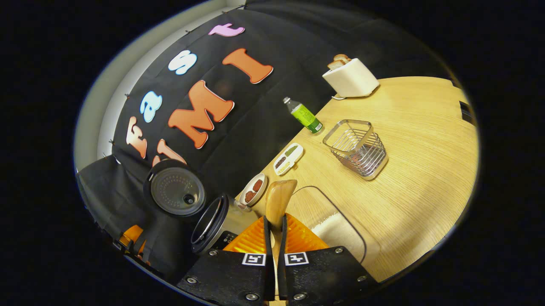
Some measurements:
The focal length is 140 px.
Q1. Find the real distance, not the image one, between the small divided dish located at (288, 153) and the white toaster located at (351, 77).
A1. approx. 46.1 cm

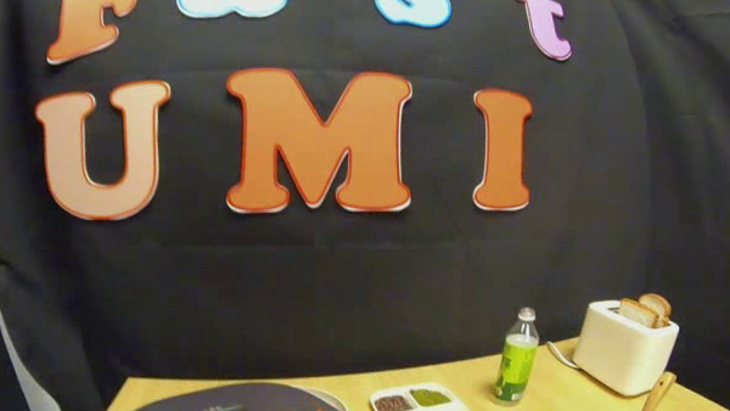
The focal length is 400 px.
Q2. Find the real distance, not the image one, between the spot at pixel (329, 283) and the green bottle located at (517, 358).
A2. approx. 40.2 cm

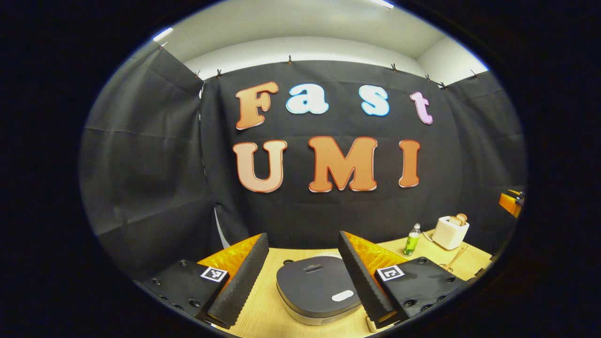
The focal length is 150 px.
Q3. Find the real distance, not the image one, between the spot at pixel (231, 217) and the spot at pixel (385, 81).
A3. approx. 144.8 cm

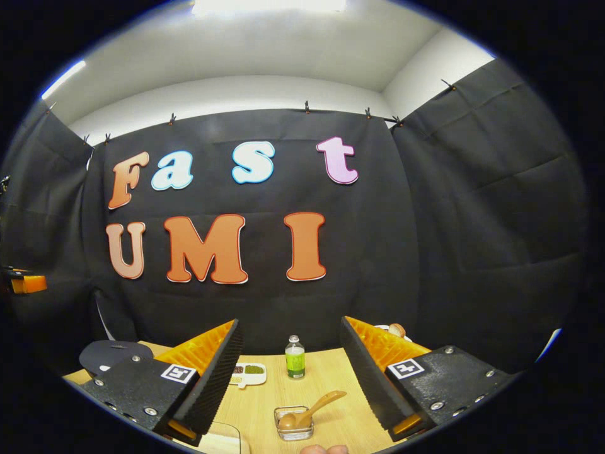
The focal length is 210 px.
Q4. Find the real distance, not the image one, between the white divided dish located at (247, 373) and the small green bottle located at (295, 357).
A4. approx. 21.5 cm

